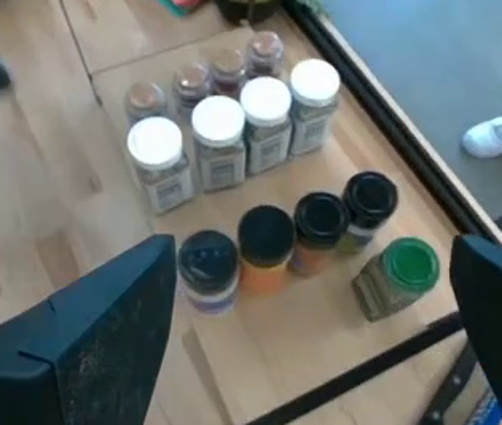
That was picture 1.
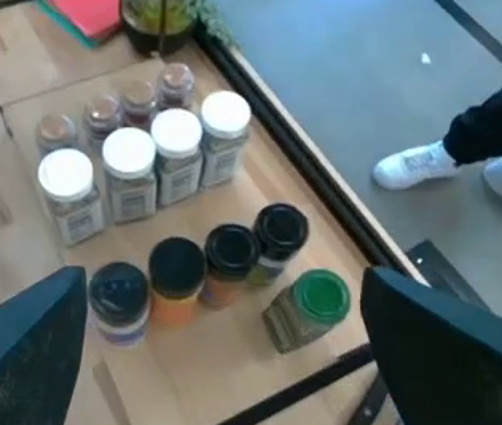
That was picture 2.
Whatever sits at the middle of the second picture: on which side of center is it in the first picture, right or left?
right
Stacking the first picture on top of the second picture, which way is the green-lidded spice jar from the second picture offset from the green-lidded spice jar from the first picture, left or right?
left
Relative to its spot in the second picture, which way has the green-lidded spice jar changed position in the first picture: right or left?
right
